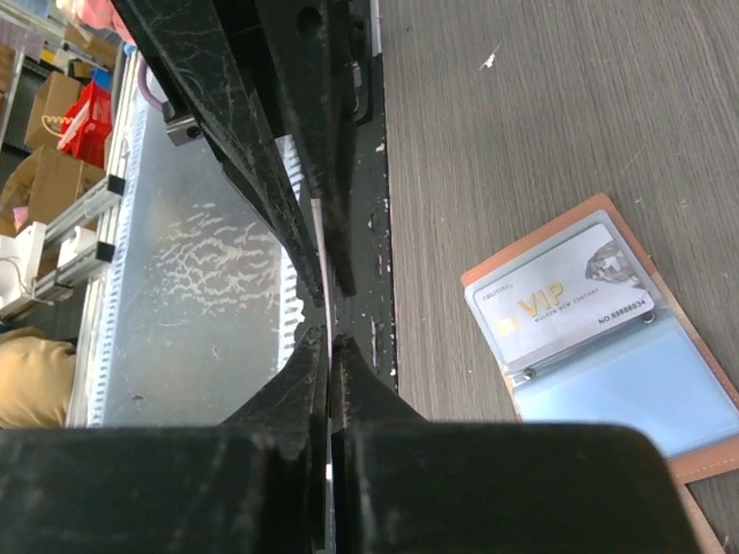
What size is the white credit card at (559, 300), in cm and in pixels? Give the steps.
Physical span ≈ 8.6 cm
Opposite edges: (492, 336), (631, 263)
Apparent span = √((631 − 492)² + (336 − 263)²) = 157 px
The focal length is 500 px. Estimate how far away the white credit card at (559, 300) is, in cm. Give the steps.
Depth = focal length × physical span / apparent span = 500 × 8.6 / 157 = 27.4 cm
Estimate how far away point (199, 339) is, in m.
0.542
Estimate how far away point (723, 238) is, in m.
0.254
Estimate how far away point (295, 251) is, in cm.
15.6
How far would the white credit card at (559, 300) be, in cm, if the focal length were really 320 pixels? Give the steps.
Depth = focal length × physical span / apparent span = 320 × 8.6 / 157 = 17.5 cm
